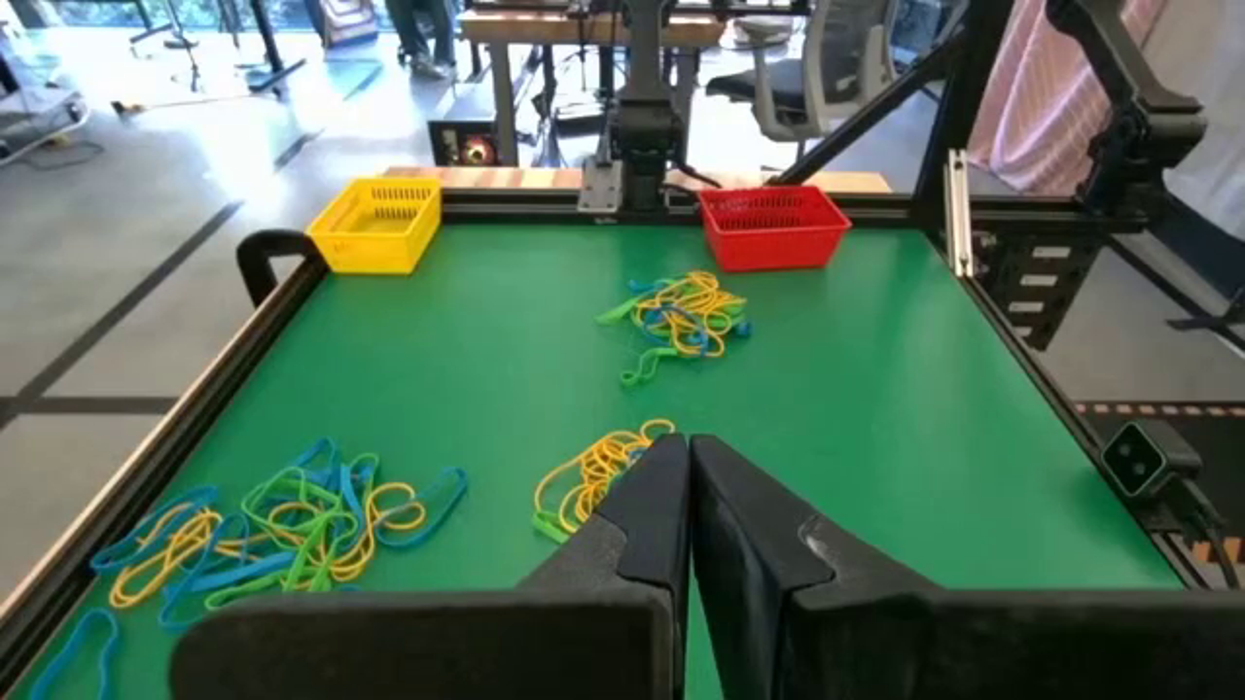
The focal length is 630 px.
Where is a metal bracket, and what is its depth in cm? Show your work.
Pixel: (961, 263)
Edges: (952, 150), (961, 276)
Size in the image = √((961 - 952)² + (276 - 150)²) = 126 px
Actual size ≈ 14.7 cm
Distance from the camera = focal length · actual size / size in the image = 630 · 14.7 / 126 = 73.5 cm
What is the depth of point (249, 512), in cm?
42.6
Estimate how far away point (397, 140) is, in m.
3.194
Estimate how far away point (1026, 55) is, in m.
2.610
